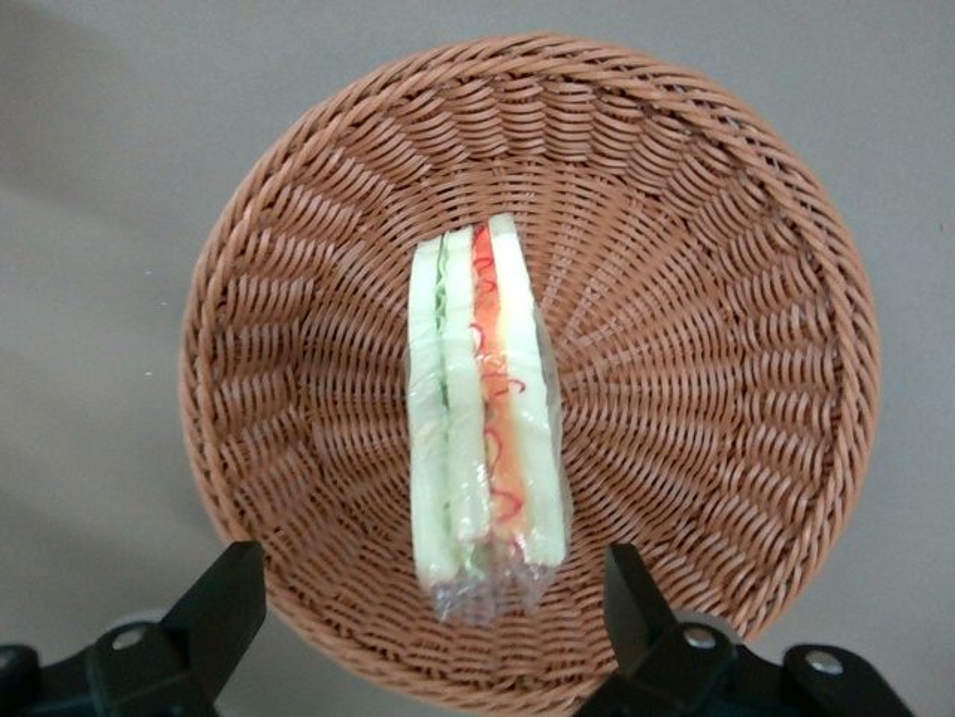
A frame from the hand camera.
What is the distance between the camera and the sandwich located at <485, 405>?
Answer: Around 7.7 inches.
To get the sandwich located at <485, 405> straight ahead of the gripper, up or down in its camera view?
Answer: Up.
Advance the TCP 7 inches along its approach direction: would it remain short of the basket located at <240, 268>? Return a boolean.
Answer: False
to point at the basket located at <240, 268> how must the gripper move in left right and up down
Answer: 3.5 inches left / 3.1 inches up.
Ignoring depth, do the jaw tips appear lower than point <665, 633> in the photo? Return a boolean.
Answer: False.
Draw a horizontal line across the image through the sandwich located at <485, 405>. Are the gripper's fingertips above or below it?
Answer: Below.
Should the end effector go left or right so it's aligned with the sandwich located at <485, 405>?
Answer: Right.
